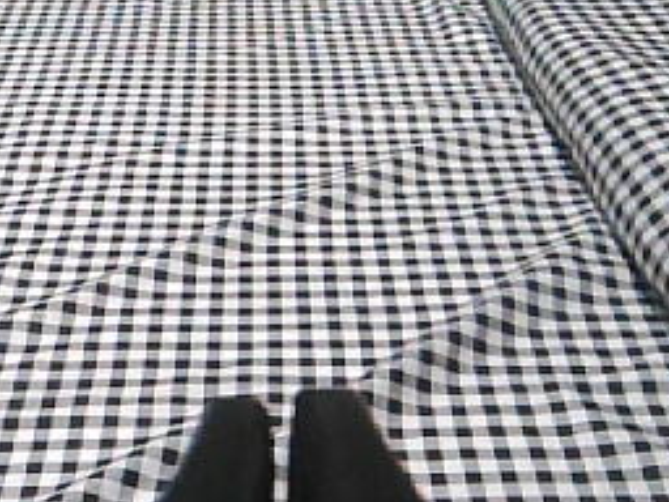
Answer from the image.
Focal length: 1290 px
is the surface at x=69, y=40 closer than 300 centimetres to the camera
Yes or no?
Yes.
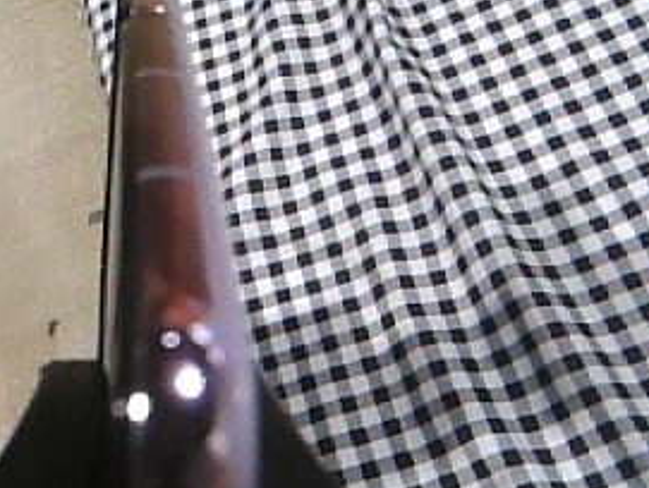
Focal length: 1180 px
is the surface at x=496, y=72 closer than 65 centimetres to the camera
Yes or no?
No.
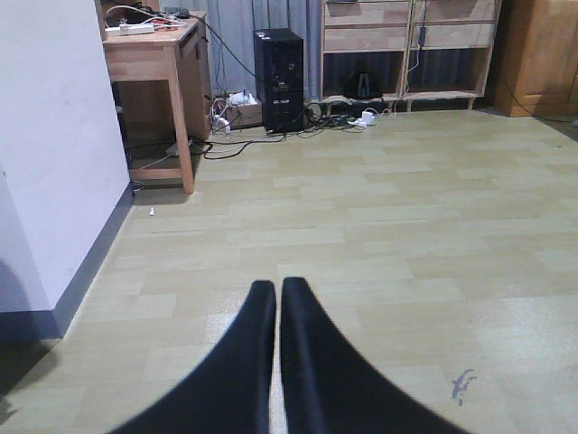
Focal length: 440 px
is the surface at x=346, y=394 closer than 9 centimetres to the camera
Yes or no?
Yes.
